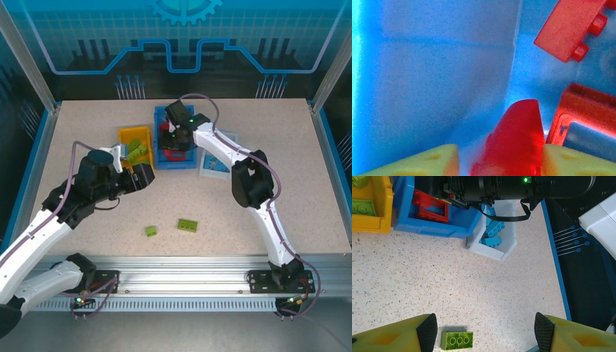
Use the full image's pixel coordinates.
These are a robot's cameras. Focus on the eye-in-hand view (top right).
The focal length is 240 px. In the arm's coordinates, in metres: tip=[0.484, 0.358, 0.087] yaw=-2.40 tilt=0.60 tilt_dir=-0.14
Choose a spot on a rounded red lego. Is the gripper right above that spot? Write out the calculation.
Rounded red lego: pixel (510, 162)
Going straight down, the gripper lands at: (505, 150)
Gap right in the image ~ 0.002 m
Gap up in the image ~ -0.003 m
Image right, in the arm's axes = (cos(yaw), sin(yaw)) = (cos(-2.40), sin(-2.40)) = (-0.737, -0.675)
Image up, in the arm's axes = (-sin(yaw), cos(yaw)) = (0.675, -0.737)
Move = gap right * image right + gap up * image up = 0.002 * (-0.737, -0.675) + (-0.003) * (0.675, -0.737) = (-0.003, 0.001) m
Target = tip + move = (0.484, 0.358) + (-0.003, 0.001) = (0.481, 0.359) m
Distance to move = sqrt((-0.003)**2 + 0.001**2) = 0.003 m
Lined up (within 0.02 m)? 0.003 < 0.02, so yes
